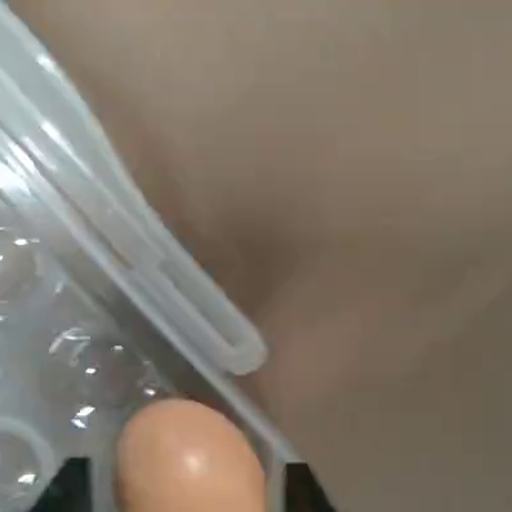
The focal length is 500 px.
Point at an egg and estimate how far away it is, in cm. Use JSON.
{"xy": [190, 471], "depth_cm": 12.7}
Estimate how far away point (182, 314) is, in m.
0.15
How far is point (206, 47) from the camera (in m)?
0.15
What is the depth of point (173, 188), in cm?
15.8
